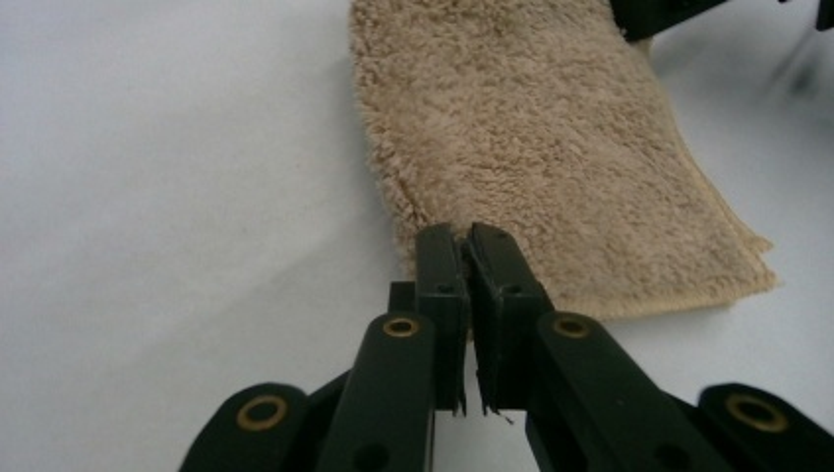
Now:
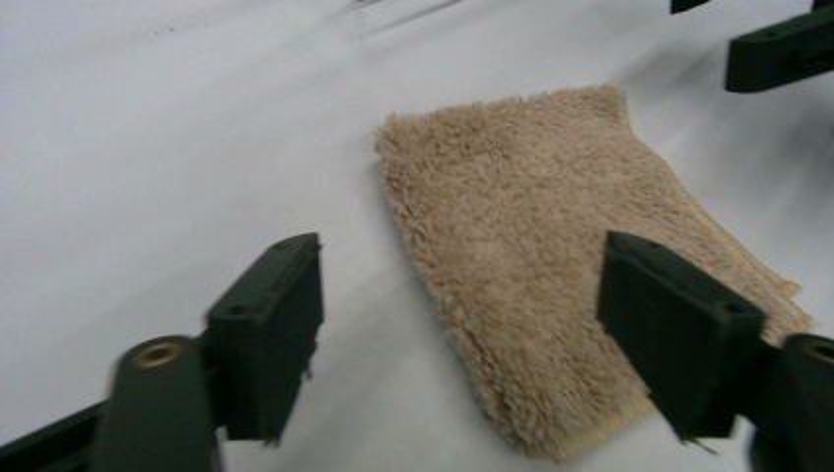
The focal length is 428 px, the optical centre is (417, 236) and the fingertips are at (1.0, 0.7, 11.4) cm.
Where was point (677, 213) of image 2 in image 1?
[659, 149]
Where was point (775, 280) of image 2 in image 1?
[746, 234]
